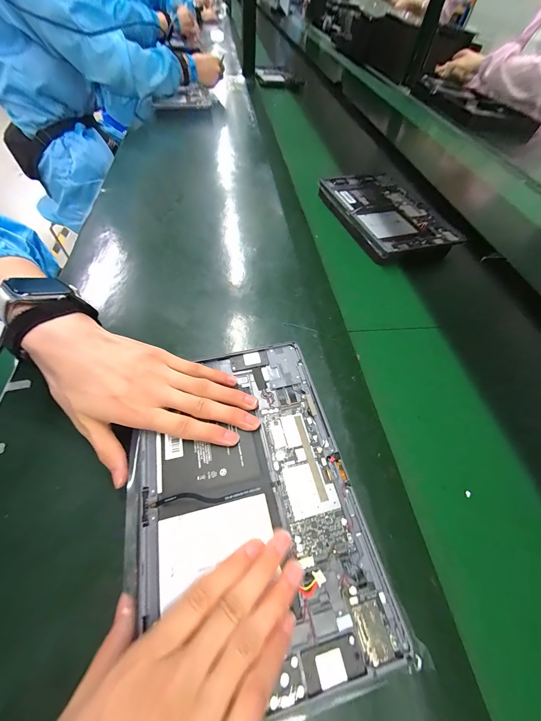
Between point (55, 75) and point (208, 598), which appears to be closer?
point (208, 598)

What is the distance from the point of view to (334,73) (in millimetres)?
1784

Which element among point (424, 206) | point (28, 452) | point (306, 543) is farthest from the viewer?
point (424, 206)

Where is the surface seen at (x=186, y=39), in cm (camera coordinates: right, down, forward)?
(-40.3, -153.5, 128.5)

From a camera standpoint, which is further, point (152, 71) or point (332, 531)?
point (152, 71)

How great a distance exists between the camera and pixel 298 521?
0.681ft

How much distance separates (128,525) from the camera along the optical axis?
0.653 feet

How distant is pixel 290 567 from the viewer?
186 mm

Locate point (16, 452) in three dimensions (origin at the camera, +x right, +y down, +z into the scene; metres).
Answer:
(-0.263, 0.096, 0.278)

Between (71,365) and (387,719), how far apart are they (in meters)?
0.329

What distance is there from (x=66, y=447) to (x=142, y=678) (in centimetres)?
24.2

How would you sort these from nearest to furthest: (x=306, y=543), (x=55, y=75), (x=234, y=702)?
(x=234, y=702) < (x=306, y=543) < (x=55, y=75)

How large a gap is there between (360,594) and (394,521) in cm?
6.7

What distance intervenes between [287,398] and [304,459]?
0.059 m

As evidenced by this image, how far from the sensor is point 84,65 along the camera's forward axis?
2.317ft

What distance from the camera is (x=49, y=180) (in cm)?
85.1

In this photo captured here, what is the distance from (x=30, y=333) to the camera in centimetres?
21.4

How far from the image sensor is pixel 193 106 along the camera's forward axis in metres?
0.803

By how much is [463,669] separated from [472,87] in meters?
1.872

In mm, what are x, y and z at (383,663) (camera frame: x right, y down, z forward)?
(69, 186, 165)

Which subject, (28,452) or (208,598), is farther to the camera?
(28,452)

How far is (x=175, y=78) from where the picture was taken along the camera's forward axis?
2.556 ft

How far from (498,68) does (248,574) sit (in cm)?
175.4
